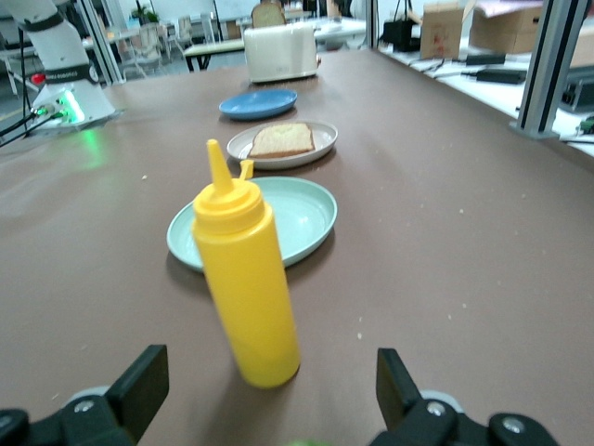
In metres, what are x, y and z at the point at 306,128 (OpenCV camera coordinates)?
(0.014, -0.180, 0.676)

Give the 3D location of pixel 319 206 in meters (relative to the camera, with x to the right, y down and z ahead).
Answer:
(0.026, -0.022, 0.453)

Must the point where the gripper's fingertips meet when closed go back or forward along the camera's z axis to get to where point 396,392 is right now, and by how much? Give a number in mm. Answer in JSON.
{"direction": "back", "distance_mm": 47}

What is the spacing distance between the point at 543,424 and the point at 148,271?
371mm

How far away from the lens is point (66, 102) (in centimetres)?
95.5

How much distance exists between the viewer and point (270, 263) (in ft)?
0.676

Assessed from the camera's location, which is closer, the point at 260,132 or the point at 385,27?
the point at 260,132

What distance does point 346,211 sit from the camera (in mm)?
459

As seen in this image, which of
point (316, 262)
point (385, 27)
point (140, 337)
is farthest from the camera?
point (385, 27)

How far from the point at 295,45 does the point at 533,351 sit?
110.1 centimetres

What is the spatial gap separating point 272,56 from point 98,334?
1.039 metres

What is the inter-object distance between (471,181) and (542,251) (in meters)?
0.159

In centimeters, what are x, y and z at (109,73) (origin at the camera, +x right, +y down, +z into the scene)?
(-84.7, -67.0, 158.4)

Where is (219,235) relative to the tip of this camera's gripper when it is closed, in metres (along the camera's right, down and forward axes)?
(-0.031, -0.054, 0.024)

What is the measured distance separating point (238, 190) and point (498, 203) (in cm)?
36.5

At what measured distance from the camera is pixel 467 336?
11.00 inches

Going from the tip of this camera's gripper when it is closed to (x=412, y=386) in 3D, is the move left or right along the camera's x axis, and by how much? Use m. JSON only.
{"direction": "right", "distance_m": 0.048}

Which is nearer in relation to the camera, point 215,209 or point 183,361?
point 215,209

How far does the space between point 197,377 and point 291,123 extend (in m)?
0.547

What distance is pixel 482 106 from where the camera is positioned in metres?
0.758

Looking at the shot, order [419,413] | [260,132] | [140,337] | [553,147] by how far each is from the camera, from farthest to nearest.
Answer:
[260,132]
[553,147]
[140,337]
[419,413]

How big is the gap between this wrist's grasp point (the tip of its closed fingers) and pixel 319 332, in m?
0.142

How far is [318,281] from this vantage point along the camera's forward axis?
0.352 meters

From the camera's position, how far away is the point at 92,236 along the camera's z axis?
47.5 centimetres

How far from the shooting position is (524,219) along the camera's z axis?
40.0 cm

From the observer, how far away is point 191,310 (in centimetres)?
33.7

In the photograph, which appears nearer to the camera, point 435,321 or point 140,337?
point 435,321
